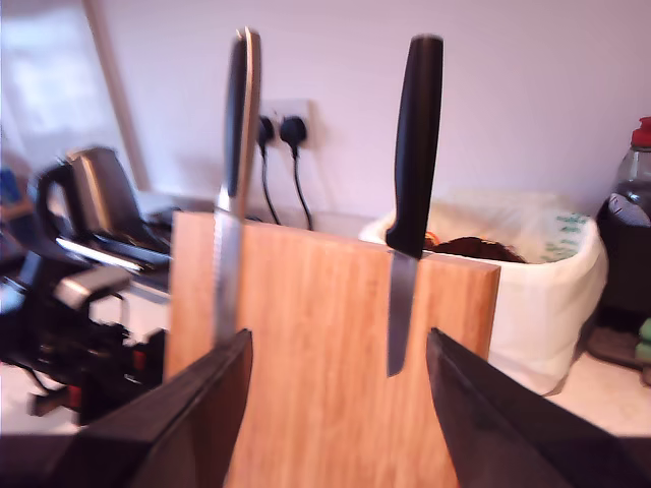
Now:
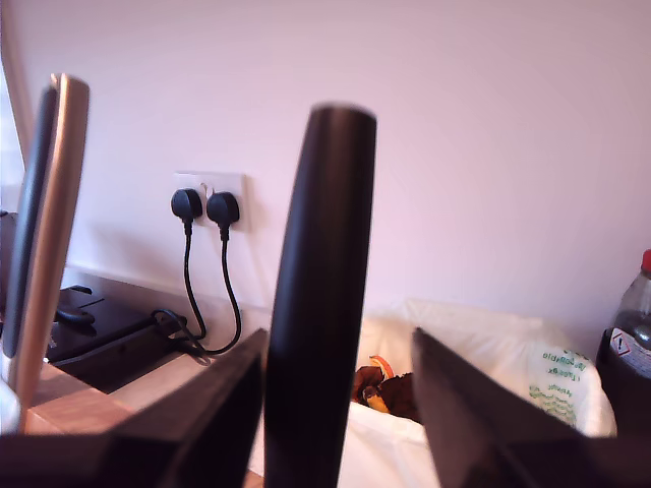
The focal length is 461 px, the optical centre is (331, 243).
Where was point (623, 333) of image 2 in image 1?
[617, 196]
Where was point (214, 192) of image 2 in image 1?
[284, 117]
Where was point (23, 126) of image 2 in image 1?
[109, 75]
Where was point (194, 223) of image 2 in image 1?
[267, 145]
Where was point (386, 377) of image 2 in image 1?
[435, 244]
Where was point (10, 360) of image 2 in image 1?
[231, 200]
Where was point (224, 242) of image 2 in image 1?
[294, 159]
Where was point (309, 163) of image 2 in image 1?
[409, 65]
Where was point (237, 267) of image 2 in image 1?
[306, 180]
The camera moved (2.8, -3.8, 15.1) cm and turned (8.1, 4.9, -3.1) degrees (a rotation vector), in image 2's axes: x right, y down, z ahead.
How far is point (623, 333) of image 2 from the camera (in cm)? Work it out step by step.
Match in image 1: (617, 196)
Lens distortion: small
Without the rotation = (617, 196) rotated by (-8.1, -4.9, 3.1) degrees = (565, 276)
Disparity in x = 565 − 623 = -58 px
Pixels from centre = 565 − 331 = 234 px
Depth = (focal length × move right − pixels from centre × move ahead) ÷ disparity = (461 × 2.8 − 234 × 15.1) ÷ (-58) = (1290.8 − 3533.4) ÷ (-58) = -2242.6 ÷ (-58) = 38.7 cm
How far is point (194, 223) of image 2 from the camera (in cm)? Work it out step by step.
Match in image 1: (267, 145)
Lens distortion: small
Without the rotation = (267, 145) rotated by (-8.1, -4.9, 3.1) degrees = (232, 206)
Disparity in x = 232 − 194 = 38 px
Pixels from centre = 232 − 331 = -99 px
Depth = (focal length × move right − pixels from centre × move ahead) ÷ disparity = (461 × 2.8 − (-99) × 15.1) ÷ 38 = (1290.8 − (-1494.9)) ÷ 38 = 2785.7 ÷ 38 = 73.3 cm
